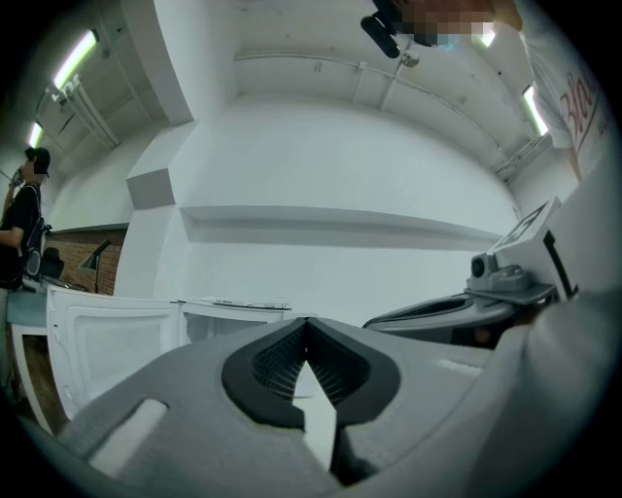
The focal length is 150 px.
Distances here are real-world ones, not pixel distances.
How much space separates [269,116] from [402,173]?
122.2 centimetres

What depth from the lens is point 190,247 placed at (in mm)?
766

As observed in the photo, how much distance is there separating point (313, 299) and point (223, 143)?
1.25 meters

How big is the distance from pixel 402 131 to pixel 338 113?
741 millimetres

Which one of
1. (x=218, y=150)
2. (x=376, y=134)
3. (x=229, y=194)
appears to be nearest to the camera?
(x=229, y=194)

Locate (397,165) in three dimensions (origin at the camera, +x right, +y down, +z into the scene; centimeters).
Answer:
(69.0, -64.2, 96.4)

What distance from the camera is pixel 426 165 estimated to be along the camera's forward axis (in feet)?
3.42

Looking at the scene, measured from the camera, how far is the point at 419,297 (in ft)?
2.64

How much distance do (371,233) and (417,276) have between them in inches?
17.01

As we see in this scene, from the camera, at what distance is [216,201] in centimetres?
70.1

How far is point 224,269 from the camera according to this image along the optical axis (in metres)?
0.76

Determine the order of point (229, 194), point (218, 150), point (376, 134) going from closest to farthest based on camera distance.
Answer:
1. point (229, 194)
2. point (218, 150)
3. point (376, 134)

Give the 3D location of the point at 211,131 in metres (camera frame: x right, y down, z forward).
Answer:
(-0.777, -0.914, 0.846)

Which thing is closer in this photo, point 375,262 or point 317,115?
point 375,262

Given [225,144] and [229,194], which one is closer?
[229,194]

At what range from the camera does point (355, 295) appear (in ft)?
2.56

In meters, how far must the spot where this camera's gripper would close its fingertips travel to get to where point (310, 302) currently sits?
0.68

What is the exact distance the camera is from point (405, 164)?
98.6 centimetres

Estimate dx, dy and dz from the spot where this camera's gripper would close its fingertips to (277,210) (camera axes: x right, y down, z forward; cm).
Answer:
(-18.4, -25.3, 65.8)

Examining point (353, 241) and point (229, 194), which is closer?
point (229, 194)

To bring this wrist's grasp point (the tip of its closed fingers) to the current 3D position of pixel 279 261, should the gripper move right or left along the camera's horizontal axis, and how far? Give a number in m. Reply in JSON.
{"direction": "left", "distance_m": 0.178}

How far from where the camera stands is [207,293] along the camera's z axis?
0.70 metres

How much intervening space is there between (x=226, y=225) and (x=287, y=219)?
0.38 metres

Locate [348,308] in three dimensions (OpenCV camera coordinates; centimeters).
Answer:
(21.0, 33.6, 75.4)

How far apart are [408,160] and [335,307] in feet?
4.36

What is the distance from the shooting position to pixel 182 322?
350 mm

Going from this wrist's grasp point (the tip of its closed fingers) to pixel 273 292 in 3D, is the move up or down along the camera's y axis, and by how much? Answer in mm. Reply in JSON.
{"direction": "down", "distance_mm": 185}
